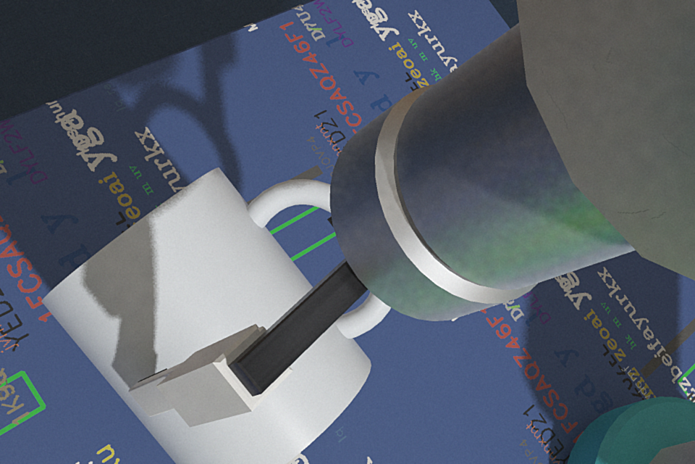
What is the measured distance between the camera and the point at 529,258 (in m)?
0.17

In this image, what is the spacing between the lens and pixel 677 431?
0.47 metres

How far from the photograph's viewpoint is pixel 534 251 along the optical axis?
16.7 cm

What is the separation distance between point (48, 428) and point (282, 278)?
0.500ft

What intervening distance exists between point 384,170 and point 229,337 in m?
0.06

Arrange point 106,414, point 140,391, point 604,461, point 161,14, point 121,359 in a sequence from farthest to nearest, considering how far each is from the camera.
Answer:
1. point 161,14
2. point 604,461
3. point 106,414
4. point 121,359
5. point 140,391

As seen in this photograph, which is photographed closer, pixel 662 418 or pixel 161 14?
pixel 662 418

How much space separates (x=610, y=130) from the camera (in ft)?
0.40

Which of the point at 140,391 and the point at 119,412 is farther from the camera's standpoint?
the point at 119,412

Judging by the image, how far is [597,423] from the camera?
0.48 m

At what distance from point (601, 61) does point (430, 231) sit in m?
0.07

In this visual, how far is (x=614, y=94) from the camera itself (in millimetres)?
120

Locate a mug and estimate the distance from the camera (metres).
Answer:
(205,298), 0.286 metres

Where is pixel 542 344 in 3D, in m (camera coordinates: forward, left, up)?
(0.500, -0.118, -0.068)

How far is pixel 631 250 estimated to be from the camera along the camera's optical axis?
0.538 ft

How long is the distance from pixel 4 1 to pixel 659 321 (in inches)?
48.16

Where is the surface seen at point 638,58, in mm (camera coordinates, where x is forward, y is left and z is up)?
(115, -41, 24)

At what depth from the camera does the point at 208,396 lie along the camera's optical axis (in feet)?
0.67
